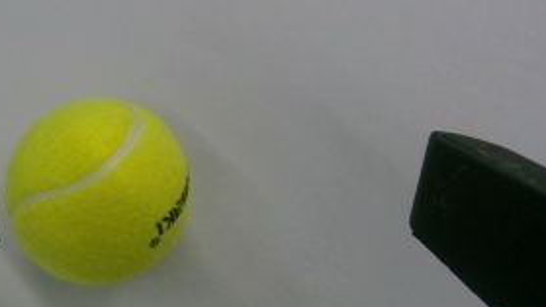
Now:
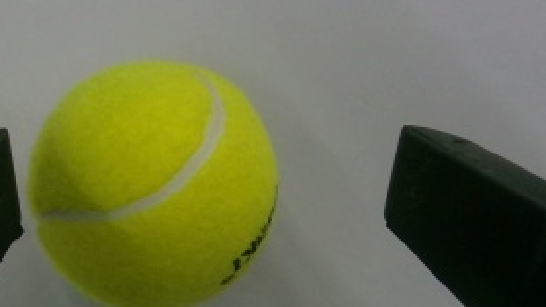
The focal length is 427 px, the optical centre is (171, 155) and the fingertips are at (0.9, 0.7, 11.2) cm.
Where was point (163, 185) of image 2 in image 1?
[99, 166]
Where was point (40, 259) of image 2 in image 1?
[15, 251]
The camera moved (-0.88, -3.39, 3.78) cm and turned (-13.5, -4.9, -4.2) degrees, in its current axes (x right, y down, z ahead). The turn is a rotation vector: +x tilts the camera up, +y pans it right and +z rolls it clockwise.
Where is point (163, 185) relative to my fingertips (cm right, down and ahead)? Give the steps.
In image 1: (99, 166)
Lens distortion: small
Corrected for the turn = (99, 166) rotated by (13.5, 4.9, 4.2) degrees = (138, 60)
Parallax in y = 60 − 185 = -125 px
Pixels from centre = 60 − 155 = -95 px
Depth = (focal length × move down − pixels from centre × move ahead) / parallax = (427 × (-3.39) − (-95) × 3.78) / (-125) = (-1447.53 − (-359.1)) / (-125) = -1088.43 / (-125) = 8.7 cm
Right of the camera = (x − centre x) × depth / focal length = (163 − 171) × 8.7 / 427 = -0.2 cm
Down from the camera = (y − centre y) × depth / focal length = (185 − 155) × 8.7 / 427 = 0.6 cm
From the fingertips = (right, down, depth) − fingertips = (-0.2, 0.6, 8.7) − (0.9, 0.7, 11.2) = (-1.1, -0.1, -2.5) cm
Between the fingers? yes
